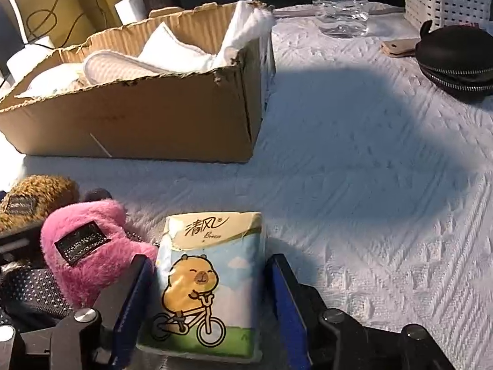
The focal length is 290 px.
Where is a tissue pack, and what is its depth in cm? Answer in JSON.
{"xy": [203, 306], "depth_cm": 9.9}
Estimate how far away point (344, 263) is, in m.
0.118
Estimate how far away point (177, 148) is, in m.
0.179
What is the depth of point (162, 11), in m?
0.228
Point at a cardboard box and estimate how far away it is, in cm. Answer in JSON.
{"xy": [193, 116], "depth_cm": 15.1}
